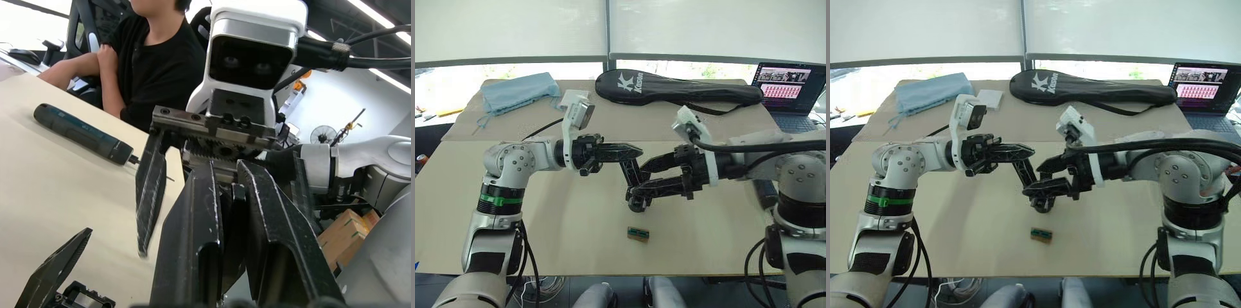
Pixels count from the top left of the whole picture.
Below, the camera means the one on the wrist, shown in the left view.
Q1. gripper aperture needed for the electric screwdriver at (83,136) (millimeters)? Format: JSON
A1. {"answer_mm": 39}

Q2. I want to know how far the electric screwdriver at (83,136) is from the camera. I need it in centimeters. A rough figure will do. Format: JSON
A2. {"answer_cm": 44}

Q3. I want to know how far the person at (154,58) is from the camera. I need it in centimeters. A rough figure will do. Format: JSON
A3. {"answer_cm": 86}

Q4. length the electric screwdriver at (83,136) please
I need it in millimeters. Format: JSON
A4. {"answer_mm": 176}

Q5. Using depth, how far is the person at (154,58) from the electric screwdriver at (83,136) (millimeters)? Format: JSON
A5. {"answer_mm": 516}

